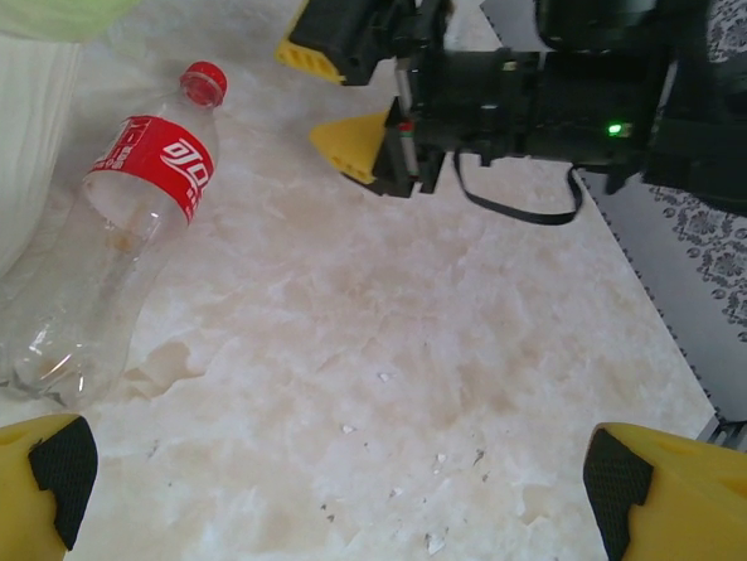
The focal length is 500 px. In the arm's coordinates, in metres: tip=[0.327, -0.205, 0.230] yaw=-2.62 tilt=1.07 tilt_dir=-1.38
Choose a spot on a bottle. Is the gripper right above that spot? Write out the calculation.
Bottle: at (57, 346)
Where the gripper would land: (123, 506)
Error right in the image ≈ -0.051 m
Error up in the image ≈ 0.076 m
Image right, in the arm's axes = (cos(yaw), sin(yaw)) = (cos(-2.62), sin(-2.62)) = (-0.867, -0.498)
Image up, in the arm's axes = (-sin(yaw), cos(yaw)) = (0.498, -0.867)
Move = error right × image right + error up × image up = -0.051 × (-0.867, -0.498) + 0.076 × (0.498, -0.867) = (0.082, -0.040) m
New position = tip + move = (0.327, -0.205) + (0.082, -0.040) = (0.409, -0.245) m
Distance to move = √(0.082² + (-0.040)²) = 0.091 m
Lined up (within 0.02 m)? 0.091 ≥ 0.02, so no
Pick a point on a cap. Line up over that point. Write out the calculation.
Cap: at (205, 72)
Where the gripper would land: (123, 506)
Error right in the image ≈ -0.013 m, after correcting for the viewing angle (in raw pixels, the point is right of the landing spot)
Error up in the image ≈ 0.265 m
Image right, in the arm's axes = (cos(yaw), sin(yaw)) = (cos(-2.62), sin(-2.62)) = (-0.867, -0.498)
Image up, in the arm's axes = (-sin(yaw), cos(yaw)) = (0.498, -0.867)
Move = error right × image right + error up × image up = -0.013 × (-0.867, -0.498) + 0.265 × (0.498, -0.867) = (0.143, -0.223) m
New position = tip + move = (0.327, -0.205) + (0.143, -0.223) = (0.470, -0.428) m
Distance to move = √(0.143² + (-0.223)²) = 0.265 m
Lined up already (within 0.02 m)? 0.265 ≥ 0.02, so no
